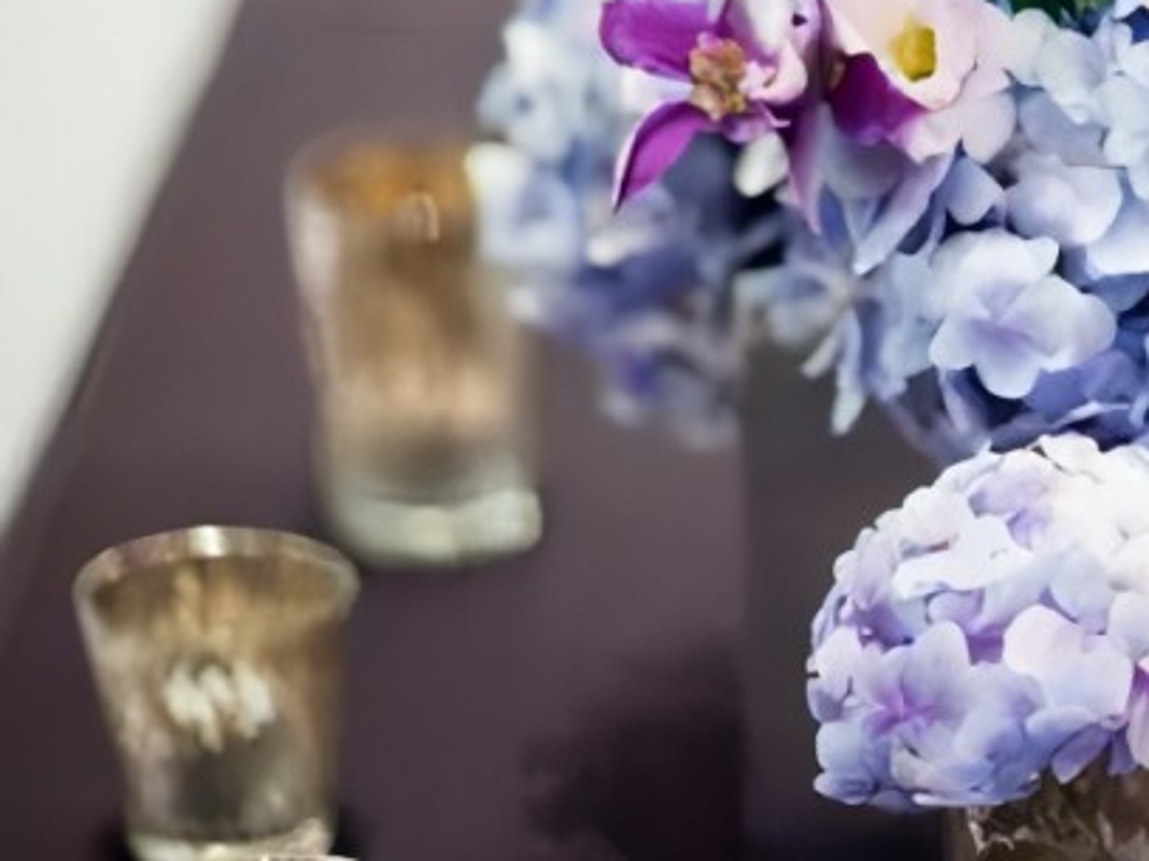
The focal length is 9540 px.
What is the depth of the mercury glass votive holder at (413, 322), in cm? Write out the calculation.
Edge pixels: (389, 132), (443, 566)
Real size ≈ 9.0 cm
Size in the image = √((443 - 389)² + (566 - 132)²) = 437 px
Distance = focal length × real size / size in the image = 9540 × 9.0 / 437 = 196.5 cm
